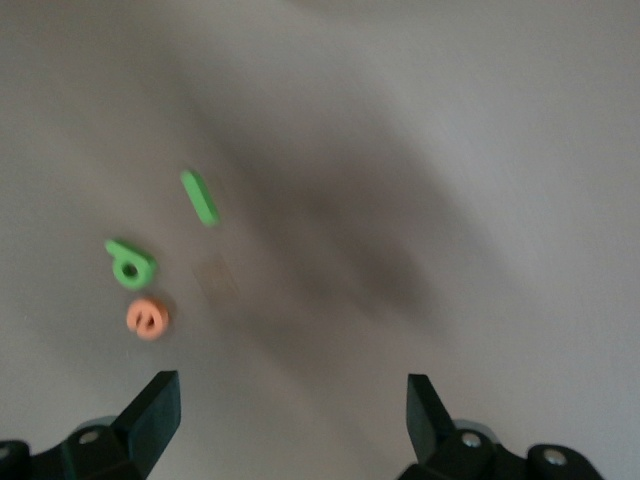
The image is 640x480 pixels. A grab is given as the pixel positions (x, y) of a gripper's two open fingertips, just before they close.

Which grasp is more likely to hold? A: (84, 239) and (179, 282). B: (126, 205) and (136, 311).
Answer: A

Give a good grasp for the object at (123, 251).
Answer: [[119, 293], [140, 233]]

